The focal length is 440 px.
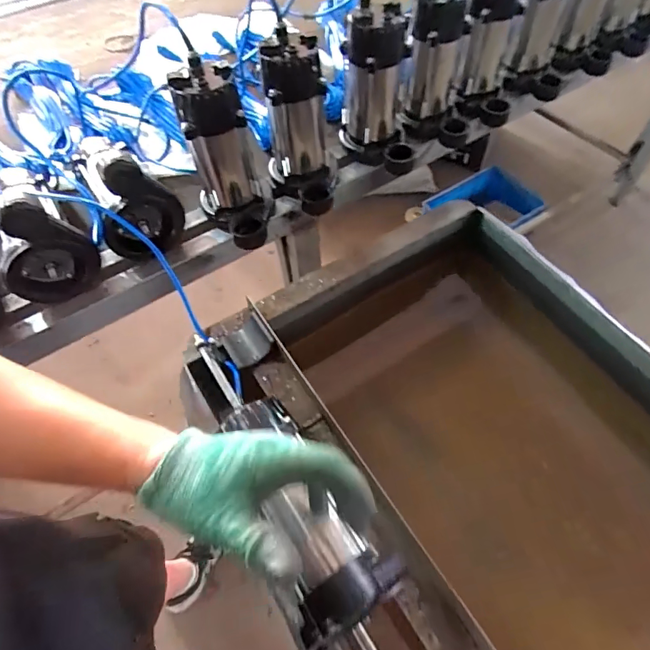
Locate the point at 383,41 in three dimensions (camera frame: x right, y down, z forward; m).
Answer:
(0.089, -0.432, 0.658)

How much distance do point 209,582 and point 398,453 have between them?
0.77 metres

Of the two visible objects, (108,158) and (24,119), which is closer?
(108,158)

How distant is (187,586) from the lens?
3.613 feet

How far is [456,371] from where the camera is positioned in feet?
2.89

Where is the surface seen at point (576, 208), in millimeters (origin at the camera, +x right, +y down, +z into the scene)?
(1107, -515, 1897)

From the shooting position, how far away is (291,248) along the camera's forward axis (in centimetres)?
85.2

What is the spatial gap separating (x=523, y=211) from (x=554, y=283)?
3.814 feet

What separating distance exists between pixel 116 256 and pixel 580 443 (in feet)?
2.79

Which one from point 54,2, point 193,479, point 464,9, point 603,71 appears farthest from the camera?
point 54,2

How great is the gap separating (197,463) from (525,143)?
2.03 meters

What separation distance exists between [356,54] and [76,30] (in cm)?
96.2

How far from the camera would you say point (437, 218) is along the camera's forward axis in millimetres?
778

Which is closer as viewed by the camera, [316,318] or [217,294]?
[316,318]

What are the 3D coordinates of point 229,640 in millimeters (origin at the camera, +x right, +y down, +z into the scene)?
(-240, 798, 1156)

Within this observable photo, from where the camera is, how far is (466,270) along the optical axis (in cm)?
83.9

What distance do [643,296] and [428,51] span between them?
1674 millimetres

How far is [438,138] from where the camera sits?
85.5cm

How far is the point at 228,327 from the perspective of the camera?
2.144ft

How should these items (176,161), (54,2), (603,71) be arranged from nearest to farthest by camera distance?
1. (176,161)
2. (603,71)
3. (54,2)

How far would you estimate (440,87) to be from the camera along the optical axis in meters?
0.83

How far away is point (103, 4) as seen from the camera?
1.27m

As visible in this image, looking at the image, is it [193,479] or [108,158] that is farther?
[108,158]
